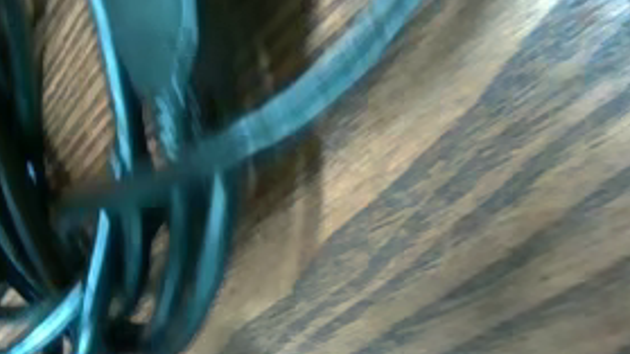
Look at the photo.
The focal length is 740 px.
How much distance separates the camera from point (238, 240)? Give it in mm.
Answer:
130 mm
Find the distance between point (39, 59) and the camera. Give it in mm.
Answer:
152 mm
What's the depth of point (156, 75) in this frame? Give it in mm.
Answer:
105 mm
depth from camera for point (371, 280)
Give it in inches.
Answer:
4.4 in
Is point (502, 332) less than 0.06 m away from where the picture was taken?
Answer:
No
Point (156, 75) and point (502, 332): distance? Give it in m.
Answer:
0.060 m
